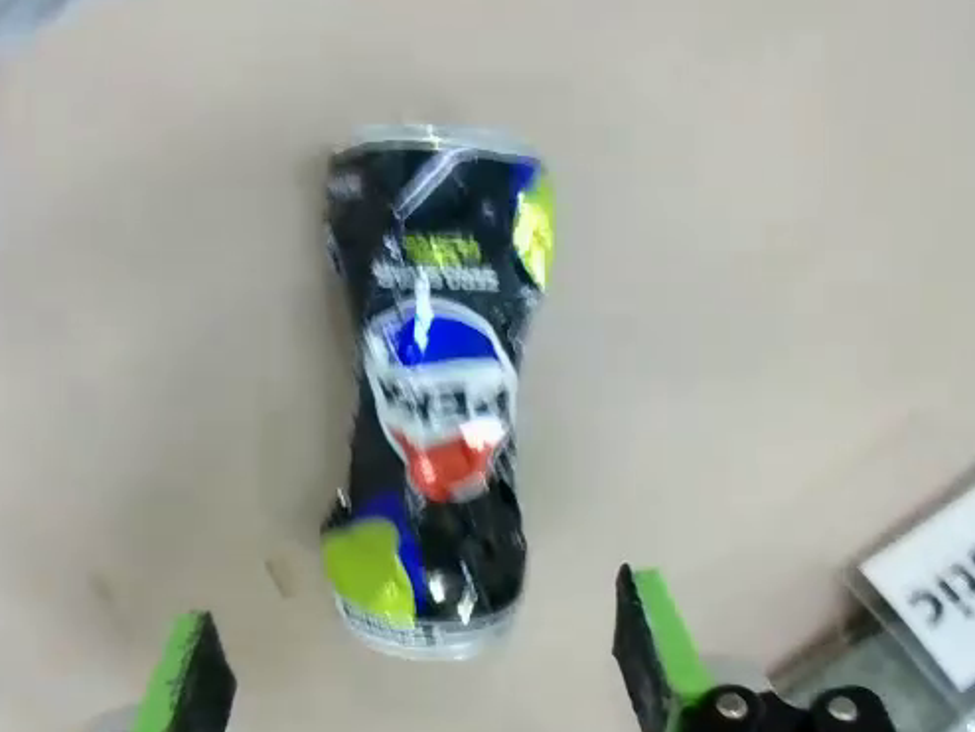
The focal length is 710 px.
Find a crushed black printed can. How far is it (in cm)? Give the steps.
Location: (437, 212)
Edges: (434, 658), (441, 129)
Apparent size = √((441 − 434)² + (658 − 129)²) = 529 px
Physical size ≈ 13.1 cm
Distance = focal length × physical size ÷ apparent size = 710 × 13.1 ÷ 529 = 17.6 cm
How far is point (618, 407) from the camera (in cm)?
22.8
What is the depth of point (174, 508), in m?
0.216
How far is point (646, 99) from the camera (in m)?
0.211
